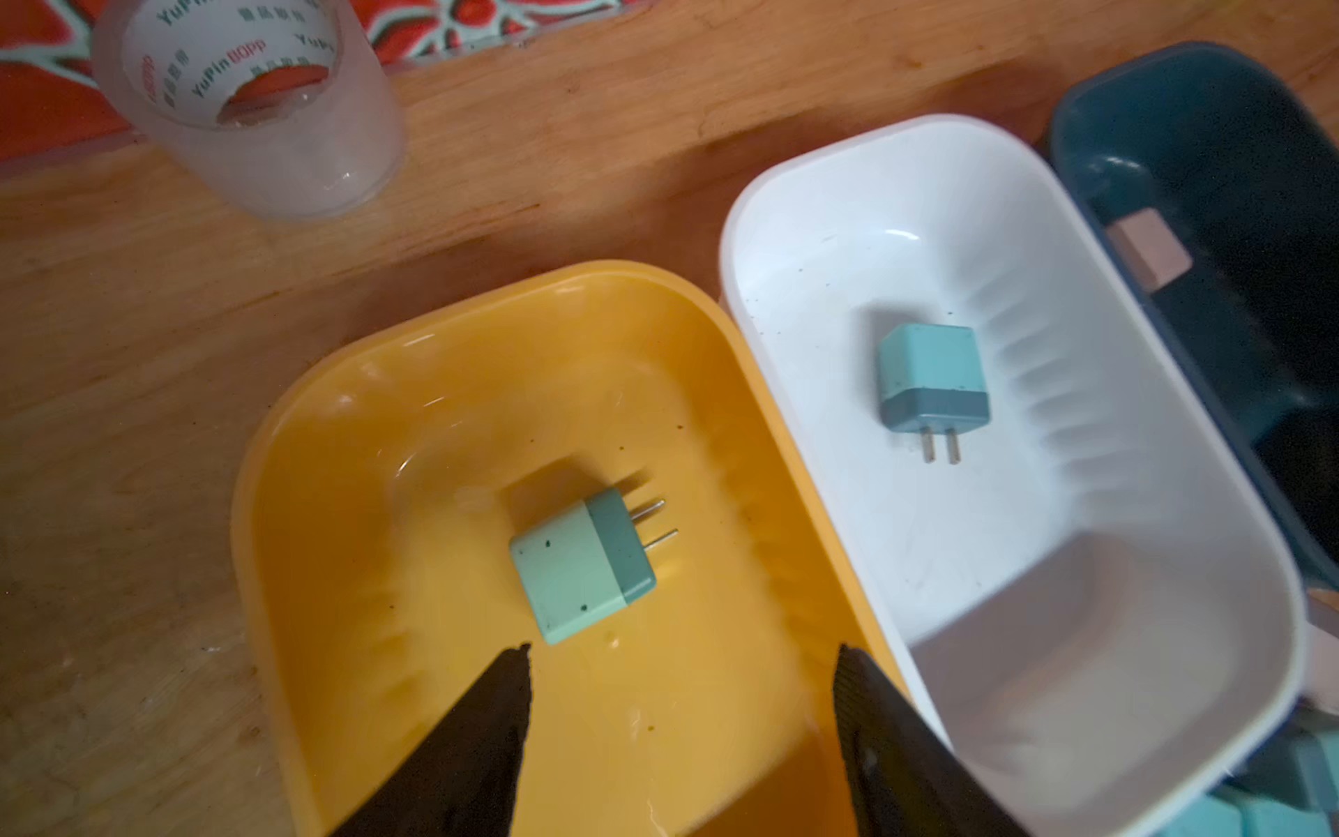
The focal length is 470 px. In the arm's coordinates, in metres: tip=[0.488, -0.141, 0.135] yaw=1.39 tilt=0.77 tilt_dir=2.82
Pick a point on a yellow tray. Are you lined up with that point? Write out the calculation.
Yellow tray: at (583, 379)
Where the gripper would land, going straight down: (644, 611)
Error right in the image ≈ -0.030 m
Error up in the image ≈ 0.095 m
Image right, in the arm's axes = (cos(yaw), sin(yaw)) = (cos(1.39), sin(1.39)) = (0.180, 0.984)
Image up, in the arm's axes = (-sin(yaw), cos(yaw)) = (-0.984, 0.180)
Move = error right × image right + error up × image up = -0.030 × (0.180, 0.984) + 0.095 × (-0.984, 0.180) = (-0.099, -0.012) m
Target = tip + move = (0.488, -0.141) + (-0.099, -0.012) = (0.389, -0.153) m
Length of the move = √((-0.099)² + (-0.012)²) = 0.100 m
Lined up (within 0.02 m)? 0.100 ≥ 0.02, so no
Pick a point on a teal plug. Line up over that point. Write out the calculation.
Teal plug: at (579, 559)
Where the gripper would land, going straight down: (644, 611)
Error right in the image ≈ -0.026 m
Error up in the image ≈ 0.021 m
Image right, in the arm's axes = (cos(yaw), sin(yaw)) = (cos(1.39), sin(1.39)) = (0.180, 0.984)
Image up, in the arm's axes = (-sin(yaw), cos(yaw)) = (-0.984, 0.180)
Move = error right × image right + error up × image up = -0.026 × (0.180, 0.984) + 0.021 × (-0.984, 0.180) = (-0.025, -0.022) m
Target = tip + move = (0.488, -0.141) + (-0.025, -0.022) = (0.463, -0.163) m
Length of the move = √((-0.025)² + (-0.022)²) = 0.033 m
Already lined up (within 0.02 m)? 0.033 ≥ 0.02, so no
